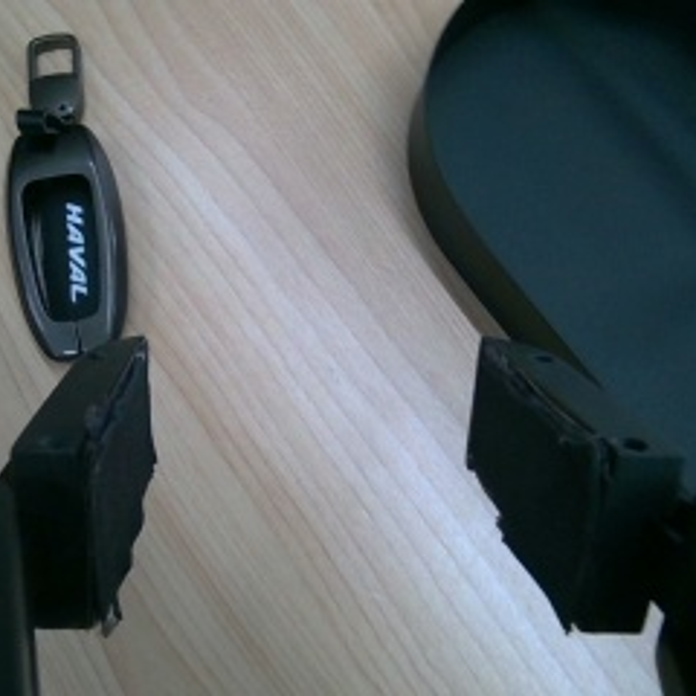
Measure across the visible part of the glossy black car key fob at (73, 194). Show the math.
Actual span ≈ 3.7 cm
Edges: (11, 204), (114, 189)
Span in the image = √((114 - 11)² + (204 - 189)²) = 104 px
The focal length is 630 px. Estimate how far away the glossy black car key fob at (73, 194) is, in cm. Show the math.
Distance = focal length · actual span / span in the image = 630 · 3.7 / 104 = 22.4 cm
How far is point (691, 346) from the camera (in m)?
0.227
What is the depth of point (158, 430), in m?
0.222
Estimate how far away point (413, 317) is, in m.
0.231
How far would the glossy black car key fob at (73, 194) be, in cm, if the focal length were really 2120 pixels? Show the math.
Distance = focal length · actual span / span in the image = 2120 · 3.7 / 104 = 75.4 cm
